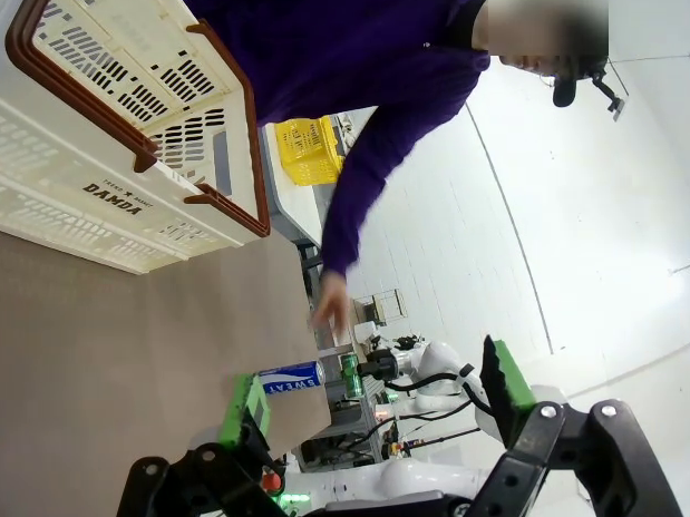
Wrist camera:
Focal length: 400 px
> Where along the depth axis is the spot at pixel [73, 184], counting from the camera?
270 millimetres
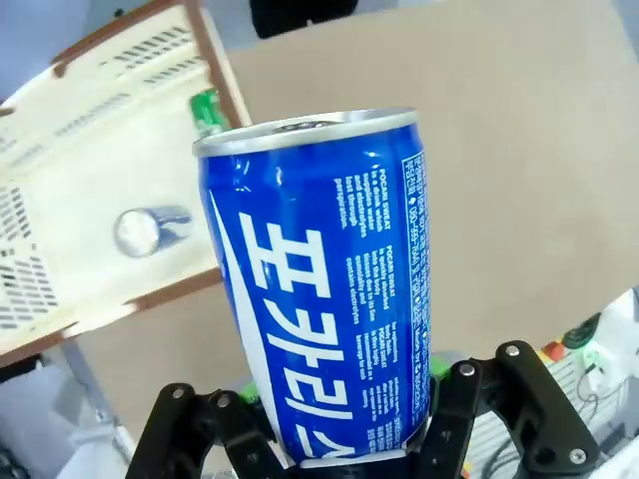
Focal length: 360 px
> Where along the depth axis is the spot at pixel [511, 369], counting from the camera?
97 millimetres
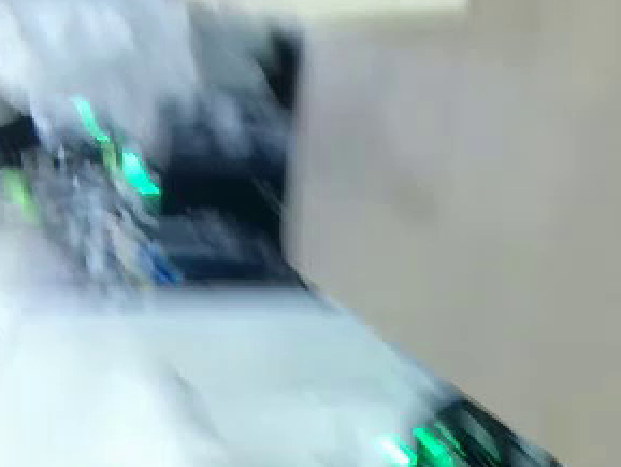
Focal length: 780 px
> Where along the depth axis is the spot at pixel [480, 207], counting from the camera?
679 millimetres
